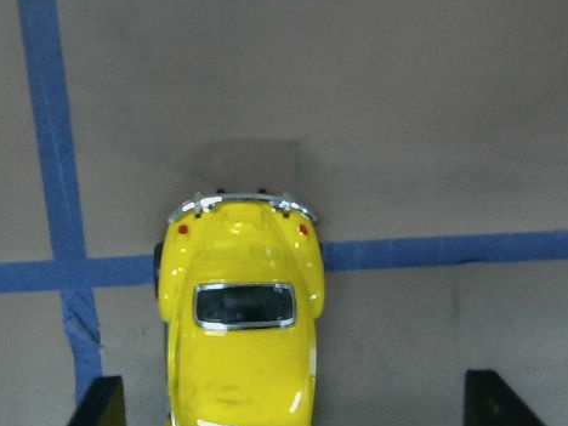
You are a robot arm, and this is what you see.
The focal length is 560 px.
**Question:** The gripper tips — how far from the car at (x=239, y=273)? (Unit: centimetres) Just the number.
**Answer:** 3.8

